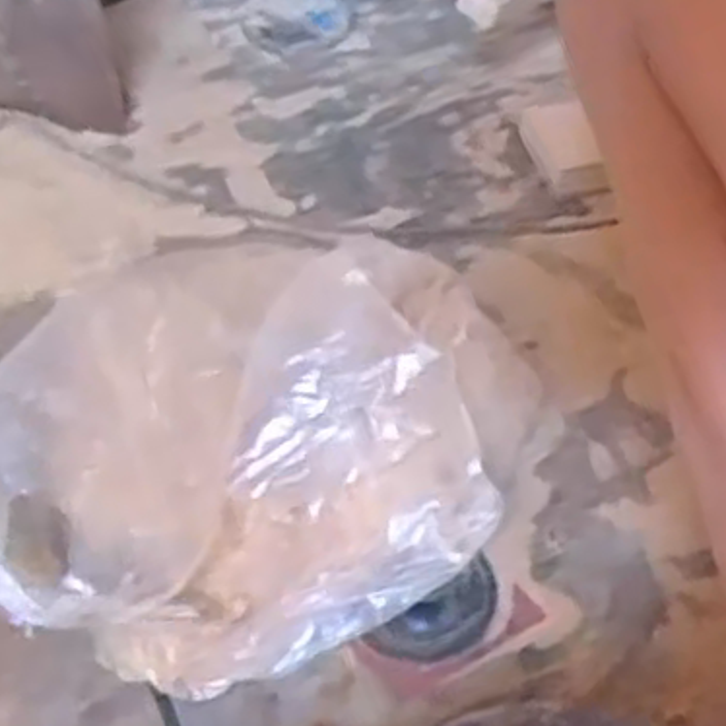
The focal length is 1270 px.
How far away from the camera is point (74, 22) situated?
0.922 m

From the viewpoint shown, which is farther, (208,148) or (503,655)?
(208,148)

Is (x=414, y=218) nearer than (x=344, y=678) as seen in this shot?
No

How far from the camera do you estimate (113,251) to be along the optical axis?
908 millimetres

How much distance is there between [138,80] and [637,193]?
24.54 inches

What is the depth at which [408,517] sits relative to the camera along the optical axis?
2.244 feet

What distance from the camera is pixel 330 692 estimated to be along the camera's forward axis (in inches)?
26.95

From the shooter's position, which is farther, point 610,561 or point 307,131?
point 307,131

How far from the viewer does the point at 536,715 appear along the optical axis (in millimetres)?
619

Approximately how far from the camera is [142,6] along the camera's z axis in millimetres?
1063

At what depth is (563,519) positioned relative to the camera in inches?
29.57

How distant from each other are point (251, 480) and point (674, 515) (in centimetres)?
25.7

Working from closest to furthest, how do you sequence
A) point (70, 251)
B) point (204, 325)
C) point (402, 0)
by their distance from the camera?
point (204, 325), point (70, 251), point (402, 0)

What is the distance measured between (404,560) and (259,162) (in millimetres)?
398

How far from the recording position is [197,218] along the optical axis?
3.034 ft

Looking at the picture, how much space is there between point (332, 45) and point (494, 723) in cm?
61.8

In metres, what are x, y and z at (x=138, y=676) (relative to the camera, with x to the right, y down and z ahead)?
(-0.118, 0.168, 0.686)

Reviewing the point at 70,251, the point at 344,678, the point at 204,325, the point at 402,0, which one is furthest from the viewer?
the point at 402,0

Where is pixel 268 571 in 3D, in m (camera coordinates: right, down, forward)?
(-0.052, 0.117, 0.713)

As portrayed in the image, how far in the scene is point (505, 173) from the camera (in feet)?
3.103

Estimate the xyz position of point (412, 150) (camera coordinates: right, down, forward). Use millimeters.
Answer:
(39, -160, 964)

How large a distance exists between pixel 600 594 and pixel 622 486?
0.081 metres

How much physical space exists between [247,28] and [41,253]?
28.4 cm
